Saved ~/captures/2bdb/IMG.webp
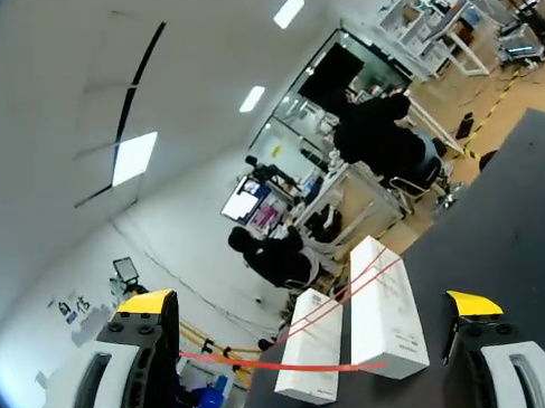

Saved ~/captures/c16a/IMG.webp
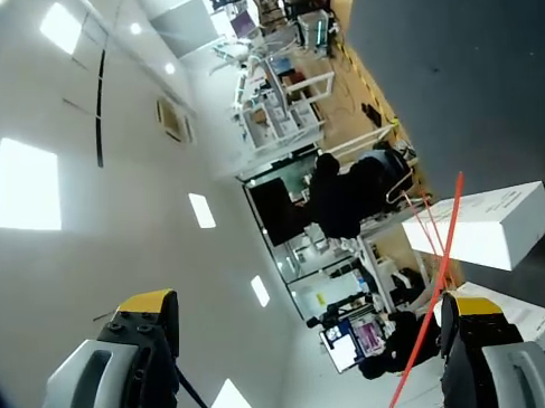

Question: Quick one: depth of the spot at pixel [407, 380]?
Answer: 1.98 metres

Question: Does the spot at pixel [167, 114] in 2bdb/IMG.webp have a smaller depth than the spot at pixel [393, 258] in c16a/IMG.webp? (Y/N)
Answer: Y

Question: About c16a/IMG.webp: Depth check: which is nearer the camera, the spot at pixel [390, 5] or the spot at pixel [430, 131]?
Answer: the spot at pixel [390, 5]

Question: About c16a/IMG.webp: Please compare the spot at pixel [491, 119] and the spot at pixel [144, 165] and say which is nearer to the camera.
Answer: the spot at pixel [491, 119]

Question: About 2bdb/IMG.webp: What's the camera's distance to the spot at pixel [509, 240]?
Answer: 0.22 metres

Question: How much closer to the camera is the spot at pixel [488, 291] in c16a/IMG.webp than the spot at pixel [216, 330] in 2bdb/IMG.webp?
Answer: 2.06 metres

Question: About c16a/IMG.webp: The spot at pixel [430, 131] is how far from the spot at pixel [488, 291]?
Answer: 0.35 metres

